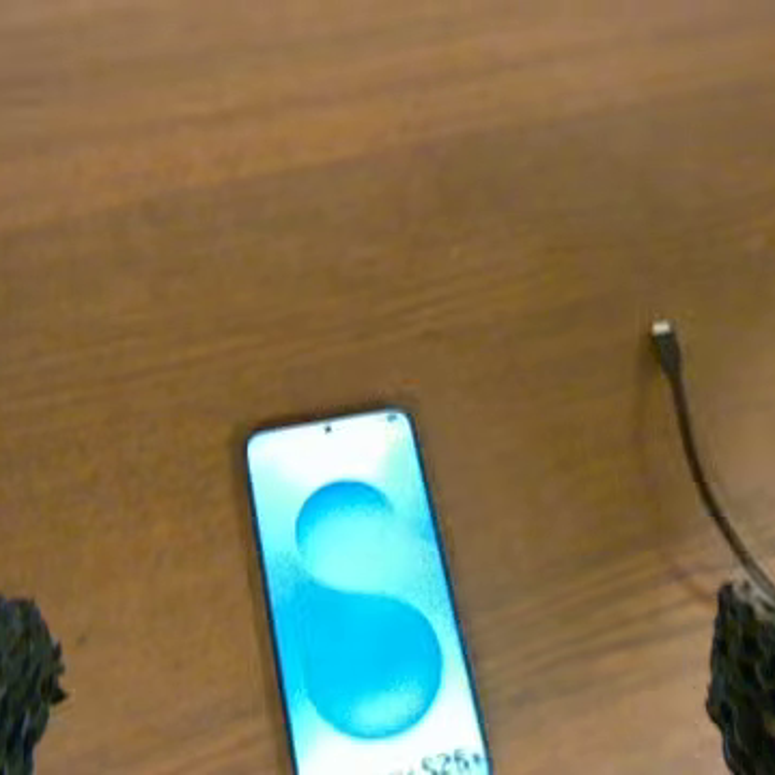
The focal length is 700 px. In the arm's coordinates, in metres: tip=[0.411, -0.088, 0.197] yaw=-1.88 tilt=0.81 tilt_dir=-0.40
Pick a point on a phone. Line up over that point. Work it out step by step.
Phone: at (377, 696)
Where the gripper would land: (333, 640)
Offset right in the image ≈ 0.018 m
Offset up in the image ≈ -0.020 m
Image right, in the arm's axes = (cos(yaw), sin(yaw)) = (cos(-1.88), sin(-1.88)) = (-0.304, -0.953)
Image up, in the arm's axes = (-sin(yaw), cos(yaw)) = (0.953, -0.304)
Move = offset right * image right + offset up * image up = 0.018 * (-0.304, -0.953) + (-0.020) * (0.953, -0.304) = (-0.025, -0.011) m
New position = tip + move = (0.411, -0.088) + (-0.025, -0.011) = (0.386, -0.099) m
Distance to move = sqrt((-0.025)^2 + (-0.011)^2) = 0.027 m
Lined up to begin with (within 0.02 m)? 0.027 >= 0.02, so no
